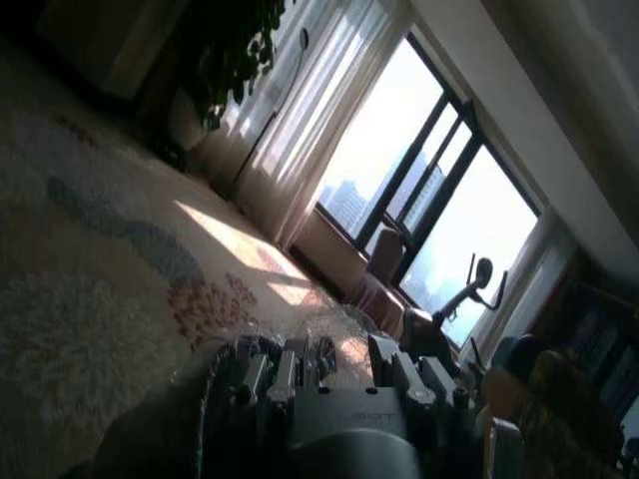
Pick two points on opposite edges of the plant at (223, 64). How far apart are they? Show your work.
Real span ≈ 70.5 cm
Opposite edges: (181, 64), (272, 64)
Span in pixels = 272 − 181 = 91 px
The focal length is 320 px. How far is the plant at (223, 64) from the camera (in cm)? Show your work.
Distance = focal length × real span ÷ span in pixels = 320 × 70.5 ÷ 91 = 247.9 cm
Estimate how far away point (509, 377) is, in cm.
221.0
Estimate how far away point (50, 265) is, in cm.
86.8
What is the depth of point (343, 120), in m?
3.386
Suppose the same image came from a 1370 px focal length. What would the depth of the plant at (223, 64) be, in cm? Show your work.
Distance = focal length × real span ÷ span in pixels = 1370 × 70.5 ÷ 91 = 1061.4 cm
